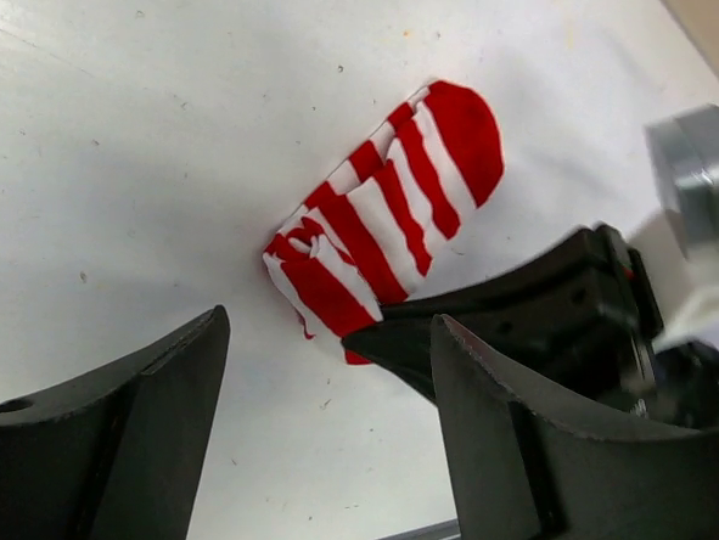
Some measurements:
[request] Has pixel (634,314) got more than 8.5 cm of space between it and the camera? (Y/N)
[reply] Y.
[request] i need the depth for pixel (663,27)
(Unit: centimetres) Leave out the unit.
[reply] 37.8
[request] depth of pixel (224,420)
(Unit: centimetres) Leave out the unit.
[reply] 23.7
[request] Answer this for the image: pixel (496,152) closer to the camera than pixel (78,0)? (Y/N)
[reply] N.
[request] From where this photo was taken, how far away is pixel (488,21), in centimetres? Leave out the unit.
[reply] 26.7
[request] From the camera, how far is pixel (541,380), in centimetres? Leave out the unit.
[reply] 9.5
